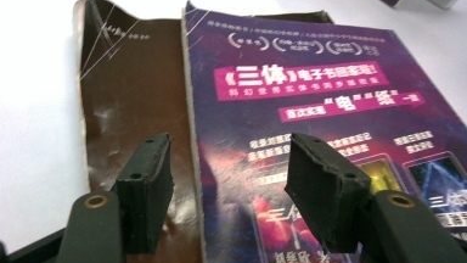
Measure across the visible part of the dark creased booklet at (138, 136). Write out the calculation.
Physical size: about 5.3 cm
Opposite edges: (87, 141), (188, 132)
Size in the image = sqrt((188 - 87)^2 + (141 - 132)^2) = 101 px
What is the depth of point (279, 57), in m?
0.181
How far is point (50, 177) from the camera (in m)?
0.128
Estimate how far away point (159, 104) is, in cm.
15.5
